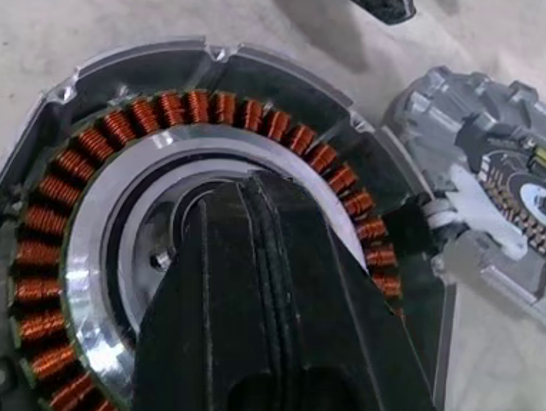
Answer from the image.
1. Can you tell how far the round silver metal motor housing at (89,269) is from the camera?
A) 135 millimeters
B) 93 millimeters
B) 93 millimeters
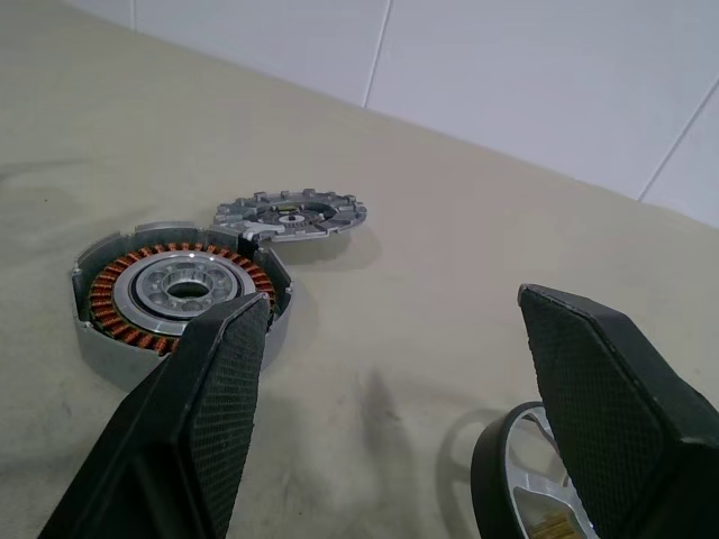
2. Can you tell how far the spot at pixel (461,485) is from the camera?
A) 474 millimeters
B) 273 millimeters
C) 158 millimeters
C) 158 millimeters
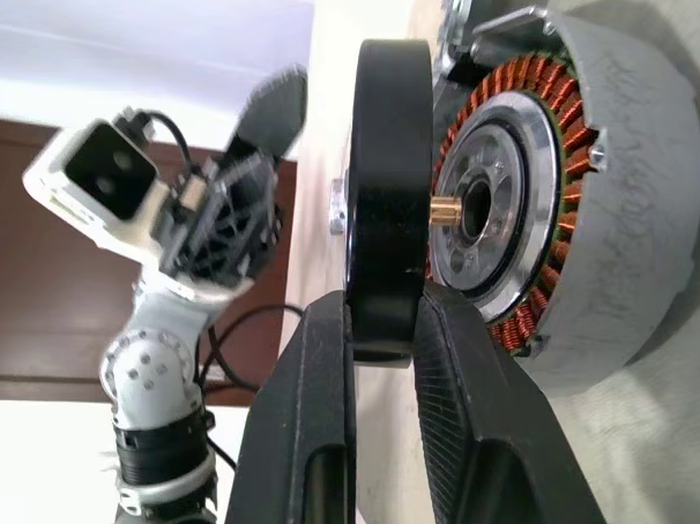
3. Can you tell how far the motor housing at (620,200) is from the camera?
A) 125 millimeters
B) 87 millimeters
B) 87 millimeters
